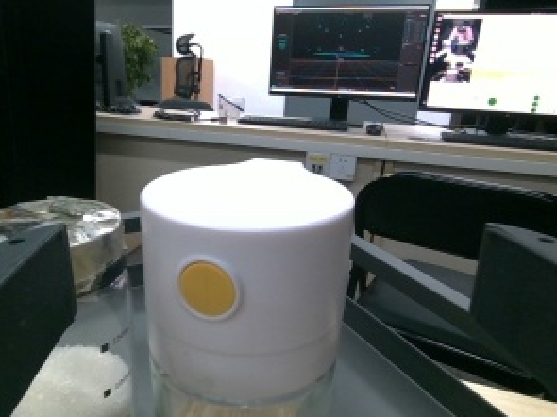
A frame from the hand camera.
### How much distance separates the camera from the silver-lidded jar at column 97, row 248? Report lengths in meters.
I'd estimate 0.155 m.

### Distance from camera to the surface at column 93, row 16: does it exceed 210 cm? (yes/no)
no

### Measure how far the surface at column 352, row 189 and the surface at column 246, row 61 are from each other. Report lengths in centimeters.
approx 184.8 cm

